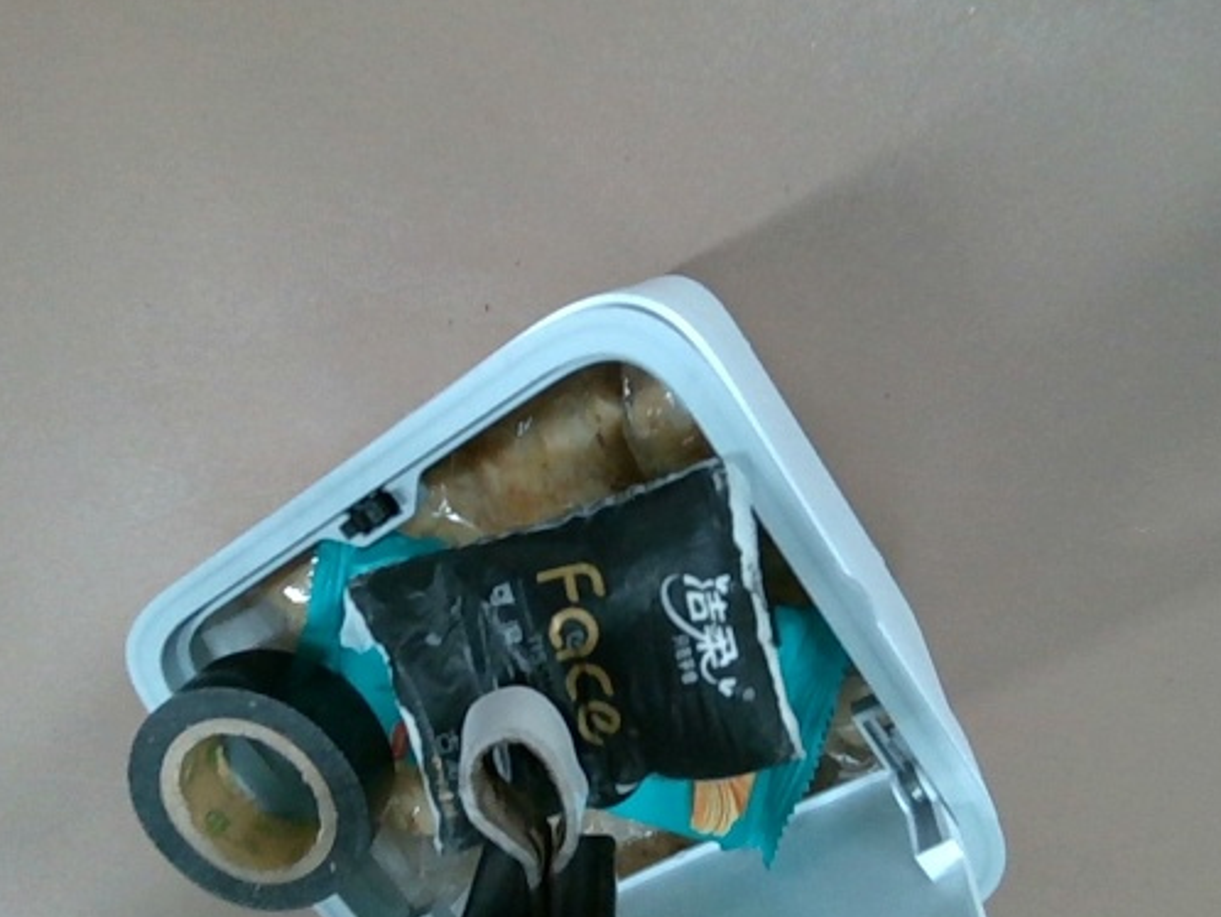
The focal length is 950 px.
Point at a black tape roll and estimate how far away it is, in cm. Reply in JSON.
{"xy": [258, 771], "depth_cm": 21.0}
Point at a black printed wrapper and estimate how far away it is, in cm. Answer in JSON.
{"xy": [623, 609], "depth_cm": 15.7}
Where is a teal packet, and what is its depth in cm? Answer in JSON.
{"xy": [815, 665], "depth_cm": 19.2}
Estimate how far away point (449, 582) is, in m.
0.162
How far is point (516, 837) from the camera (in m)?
0.145
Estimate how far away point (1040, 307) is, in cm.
26.3
